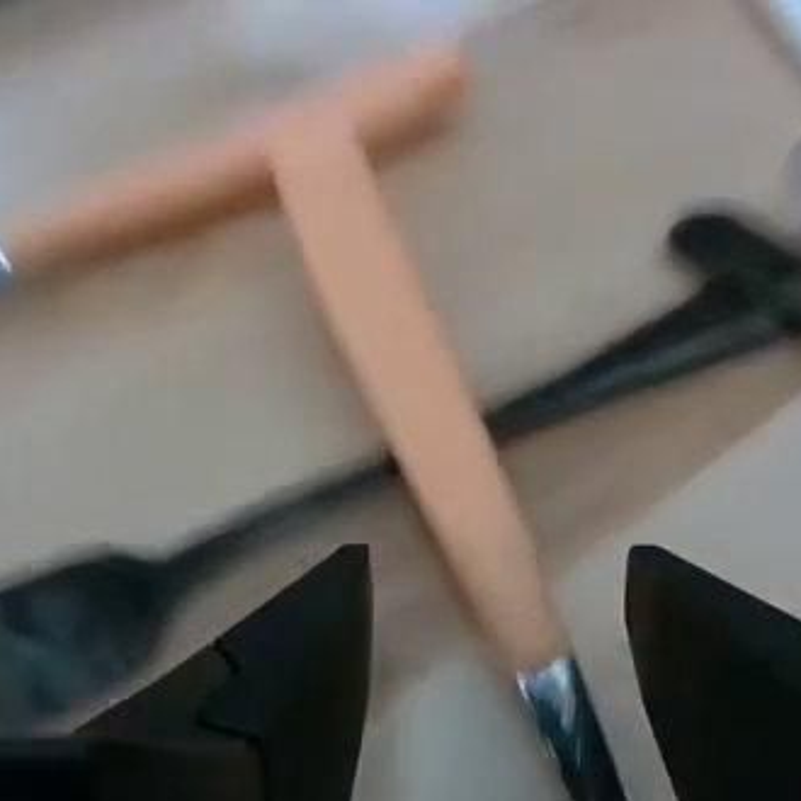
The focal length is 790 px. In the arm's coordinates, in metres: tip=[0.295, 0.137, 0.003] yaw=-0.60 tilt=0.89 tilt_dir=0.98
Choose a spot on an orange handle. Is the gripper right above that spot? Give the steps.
Orange handle: at (146, 205)
Where the gripper would land: (499, 589)
Offset right in the image: about -0.067 m
Offset up in the image: about 0.084 m
Image right, in the arm's axes = (cos(yaw), sin(yaw)) = (cos(-0.60), sin(-0.60)) = (0.825, -0.565)
Image up, in the arm's axes = (-sin(yaw), cos(yaw)) = (0.565, 0.825)
Move = offset right * image right + offset up * image up = -0.067 * (0.825, -0.565) + 0.084 * (0.565, 0.825) = (-0.008, 0.107) m
Goal = tip + move = (0.295, 0.137) + (-0.008, 0.107) = (0.287, 0.244) m
Distance to move = sqrt((-0.008)^2 + 0.107^2) = 0.107 m
Lined up (within 0.02 m)? 0.107 >= 0.02, so no
